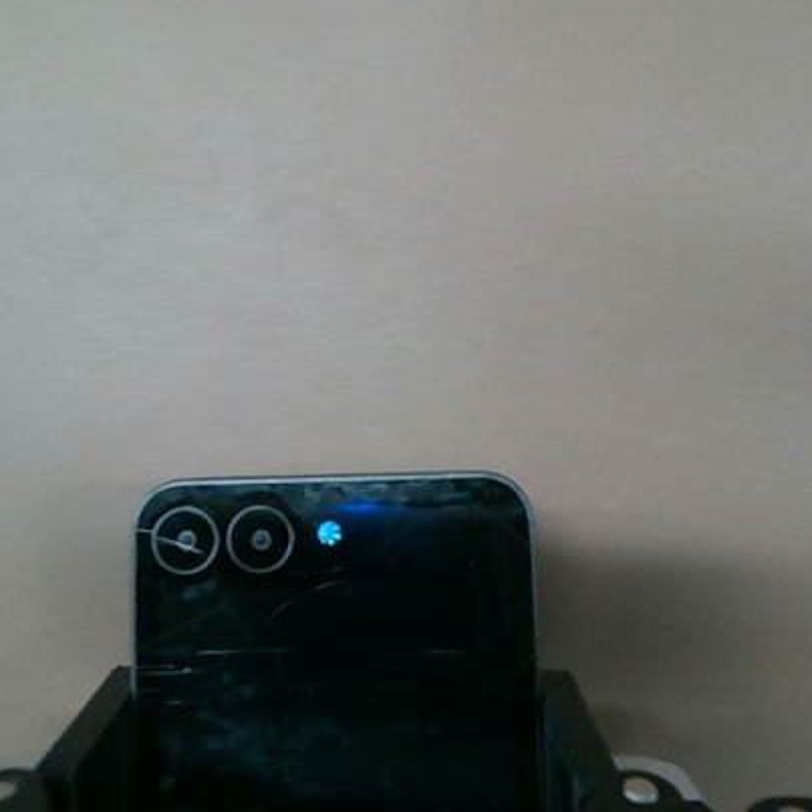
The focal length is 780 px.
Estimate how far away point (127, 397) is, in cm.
18.1
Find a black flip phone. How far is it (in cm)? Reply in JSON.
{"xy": [337, 625], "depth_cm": 13.4}
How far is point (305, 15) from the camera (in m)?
0.184
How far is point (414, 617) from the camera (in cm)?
13.4
